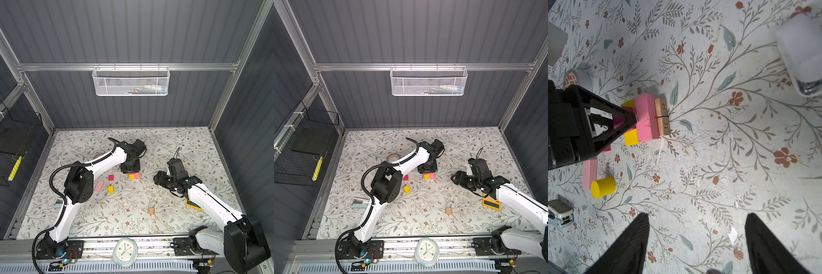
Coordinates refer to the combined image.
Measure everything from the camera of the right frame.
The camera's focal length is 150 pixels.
Prompt: How far are the fingers' ends from the white stapler near [807, 59]?
[A] 6.5 centimeters
[B] 12.1 centimeters
Response: [B]

